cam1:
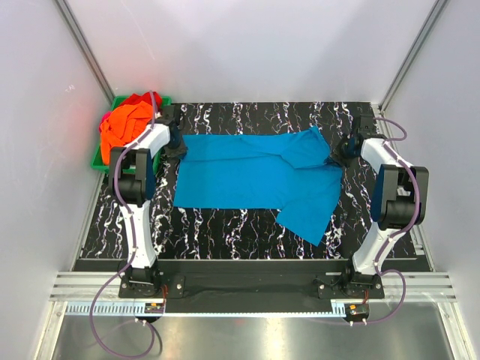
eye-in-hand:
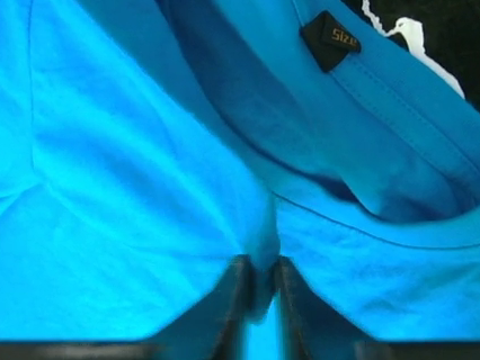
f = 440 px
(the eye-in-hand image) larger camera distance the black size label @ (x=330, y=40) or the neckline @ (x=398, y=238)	the neckline
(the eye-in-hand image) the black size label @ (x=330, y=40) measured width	0.014 m
